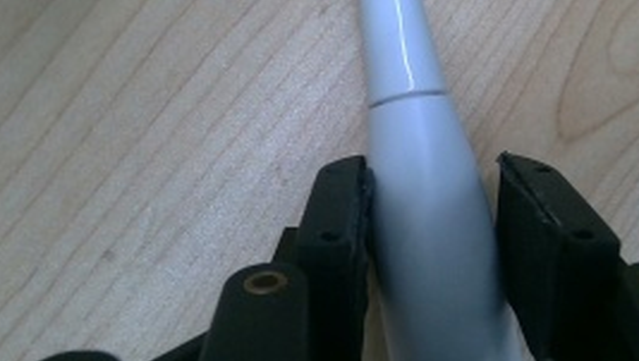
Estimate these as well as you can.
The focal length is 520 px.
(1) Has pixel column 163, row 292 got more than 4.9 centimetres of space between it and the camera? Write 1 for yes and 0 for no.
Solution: 1
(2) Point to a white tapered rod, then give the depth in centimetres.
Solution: column 422, row 180, 9 centimetres
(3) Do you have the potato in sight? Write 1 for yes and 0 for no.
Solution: 0
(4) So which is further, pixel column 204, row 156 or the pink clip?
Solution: The camera can't see the pink clip from here.
